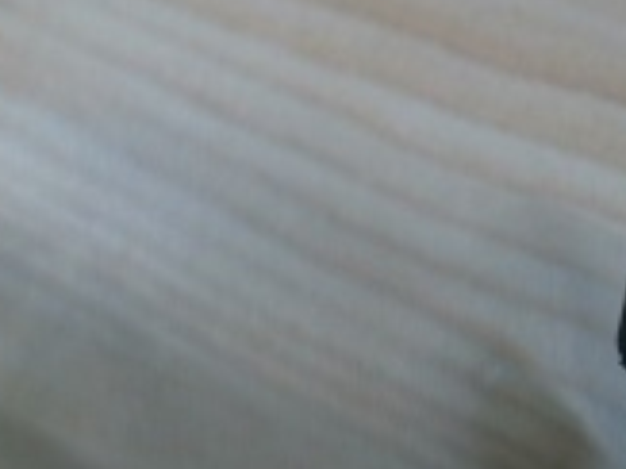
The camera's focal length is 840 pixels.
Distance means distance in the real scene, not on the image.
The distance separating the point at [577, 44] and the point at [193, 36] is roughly 6.4 centimetres.
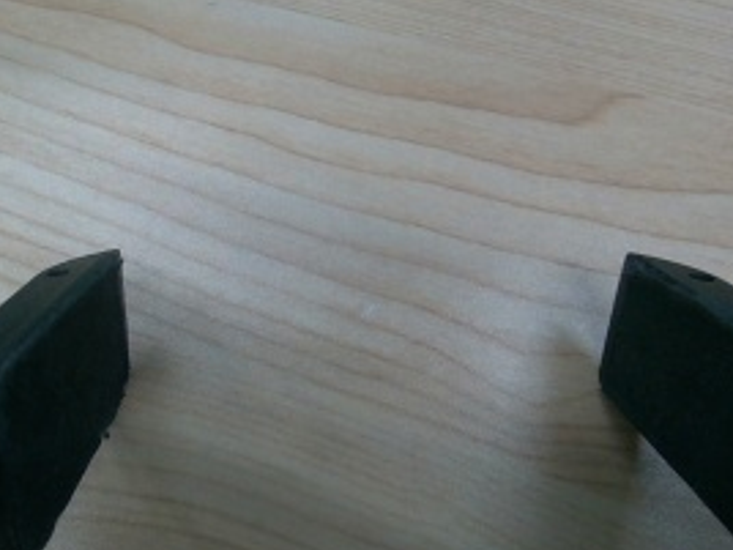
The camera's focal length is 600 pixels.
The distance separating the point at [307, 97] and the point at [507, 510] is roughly 8.9 centimetres.
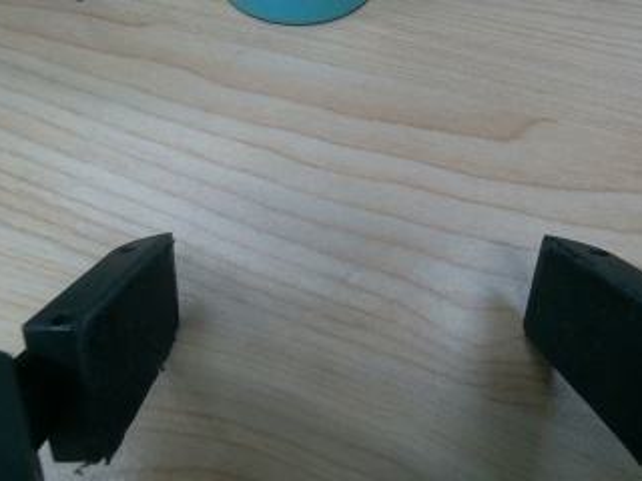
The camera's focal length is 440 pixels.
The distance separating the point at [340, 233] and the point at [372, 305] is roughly 2.1 centimetres.
